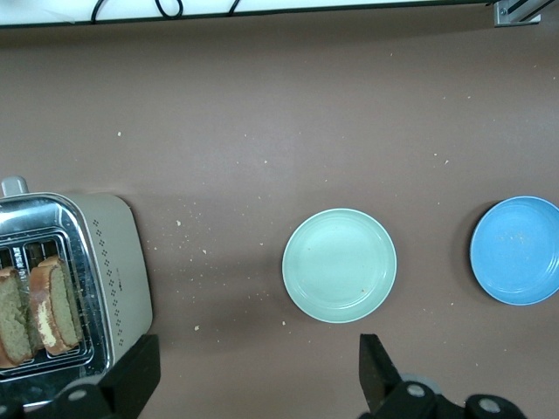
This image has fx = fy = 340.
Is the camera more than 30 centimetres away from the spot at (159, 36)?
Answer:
Yes.
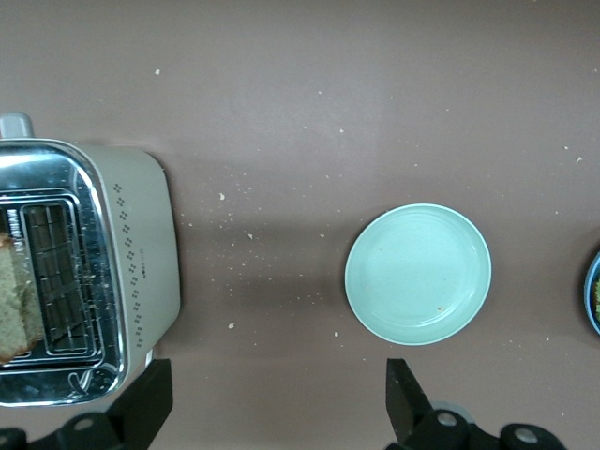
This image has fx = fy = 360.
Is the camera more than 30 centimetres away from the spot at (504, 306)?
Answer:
Yes.
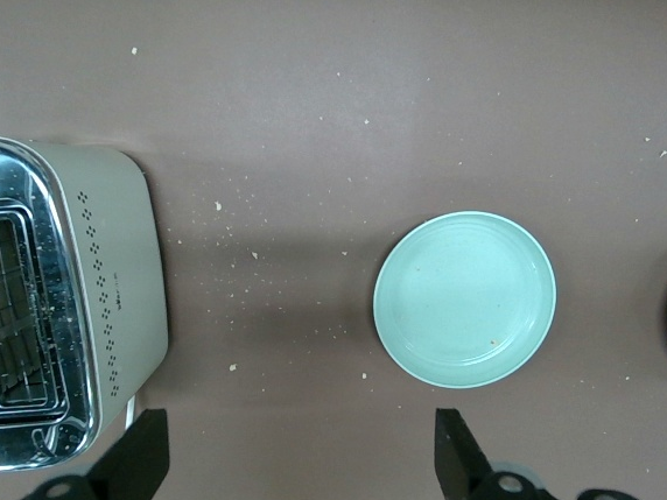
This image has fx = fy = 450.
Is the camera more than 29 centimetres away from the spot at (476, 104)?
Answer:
Yes.
